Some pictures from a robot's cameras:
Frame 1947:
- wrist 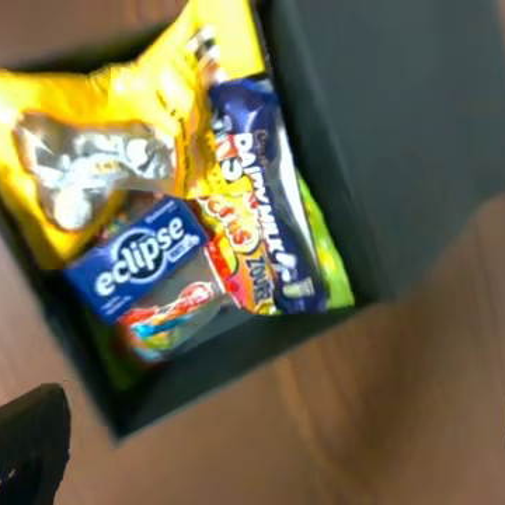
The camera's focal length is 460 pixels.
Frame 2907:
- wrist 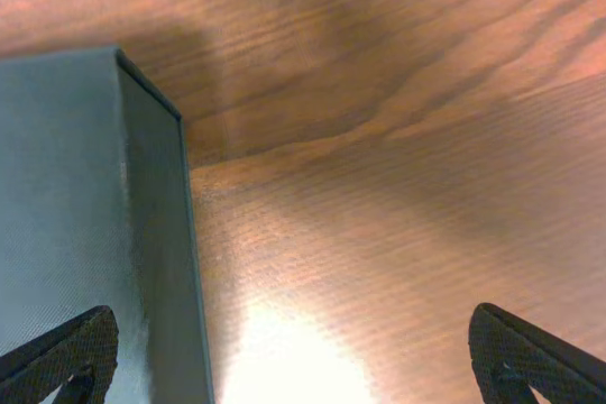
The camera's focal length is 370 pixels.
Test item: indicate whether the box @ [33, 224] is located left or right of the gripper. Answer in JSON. {"answer": "left"}
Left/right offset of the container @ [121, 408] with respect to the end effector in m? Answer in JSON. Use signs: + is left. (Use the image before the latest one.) {"left_m": 0.098}
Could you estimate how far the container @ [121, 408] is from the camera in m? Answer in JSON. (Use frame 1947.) {"answer_m": 0.272}
